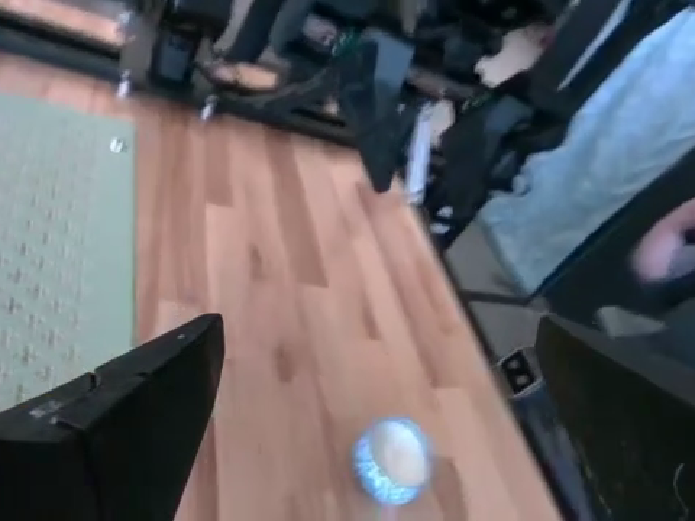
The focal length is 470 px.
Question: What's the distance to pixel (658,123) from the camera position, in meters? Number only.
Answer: 2.066

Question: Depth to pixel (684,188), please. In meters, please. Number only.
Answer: 1.948

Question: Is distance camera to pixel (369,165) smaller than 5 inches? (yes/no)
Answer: No

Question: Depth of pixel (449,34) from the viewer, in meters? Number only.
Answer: 0.266

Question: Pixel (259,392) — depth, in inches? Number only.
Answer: 15.2

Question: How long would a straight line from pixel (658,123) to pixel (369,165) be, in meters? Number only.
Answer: 2.319

